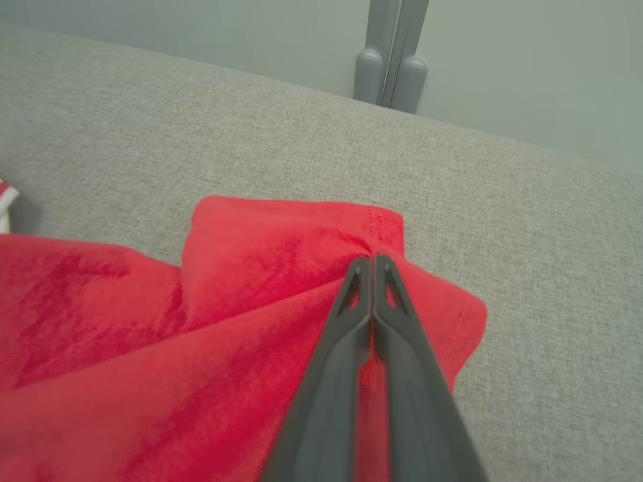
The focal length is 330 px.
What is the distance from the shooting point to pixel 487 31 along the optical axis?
400 mm

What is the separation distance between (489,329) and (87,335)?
169 mm

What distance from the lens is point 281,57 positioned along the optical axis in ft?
1.69

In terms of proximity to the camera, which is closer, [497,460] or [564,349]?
[497,460]

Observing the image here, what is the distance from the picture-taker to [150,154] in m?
0.20

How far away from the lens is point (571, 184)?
0.21m

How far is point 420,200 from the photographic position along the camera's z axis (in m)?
0.19

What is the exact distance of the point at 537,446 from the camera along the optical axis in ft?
0.42

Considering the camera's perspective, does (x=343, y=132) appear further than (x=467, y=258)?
Yes

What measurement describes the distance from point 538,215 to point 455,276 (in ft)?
0.26

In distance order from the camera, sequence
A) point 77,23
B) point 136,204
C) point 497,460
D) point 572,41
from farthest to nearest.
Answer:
point 77,23 → point 572,41 → point 136,204 → point 497,460

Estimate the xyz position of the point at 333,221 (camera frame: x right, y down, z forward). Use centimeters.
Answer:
(0.6, -0.9, 15.0)

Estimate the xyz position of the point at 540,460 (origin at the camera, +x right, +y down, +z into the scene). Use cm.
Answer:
(9.1, 9.2, 12.5)

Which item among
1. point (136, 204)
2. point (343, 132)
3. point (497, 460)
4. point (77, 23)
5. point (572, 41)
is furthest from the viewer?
point (77, 23)

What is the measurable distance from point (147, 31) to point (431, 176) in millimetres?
575

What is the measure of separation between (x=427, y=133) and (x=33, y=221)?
232 millimetres

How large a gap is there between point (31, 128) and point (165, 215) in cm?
10.8

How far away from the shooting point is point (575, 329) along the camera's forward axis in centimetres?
15.3

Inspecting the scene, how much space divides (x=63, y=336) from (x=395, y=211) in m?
0.16

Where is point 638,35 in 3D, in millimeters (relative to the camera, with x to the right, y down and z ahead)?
(384, -251, 341)

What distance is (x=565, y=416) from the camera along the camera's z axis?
5.22 inches

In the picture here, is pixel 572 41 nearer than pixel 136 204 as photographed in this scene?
No

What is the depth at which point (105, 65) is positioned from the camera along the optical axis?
245 millimetres
